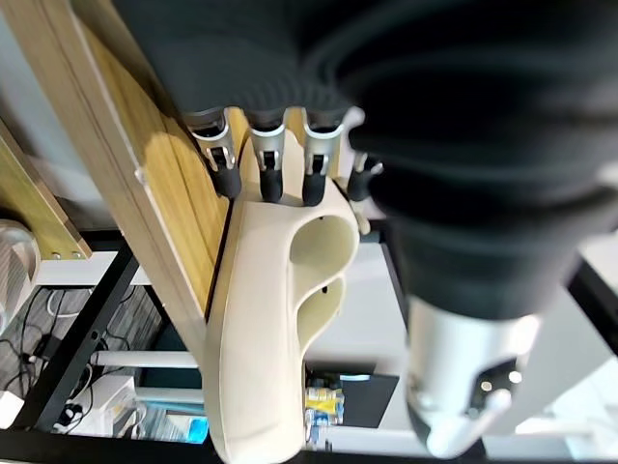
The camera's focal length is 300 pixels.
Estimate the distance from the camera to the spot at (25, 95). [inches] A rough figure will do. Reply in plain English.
The camera is 11 inches from the spot at (25, 95).
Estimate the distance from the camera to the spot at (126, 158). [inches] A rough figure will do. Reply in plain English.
The camera is 3 inches from the spot at (126, 158).
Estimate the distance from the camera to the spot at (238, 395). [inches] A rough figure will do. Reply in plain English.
The camera is 5 inches from the spot at (238, 395).
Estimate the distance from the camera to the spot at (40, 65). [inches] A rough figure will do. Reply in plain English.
The camera is 3 inches from the spot at (40, 65).
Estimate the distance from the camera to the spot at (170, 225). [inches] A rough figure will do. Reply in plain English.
The camera is 4 inches from the spot at (170, 225).
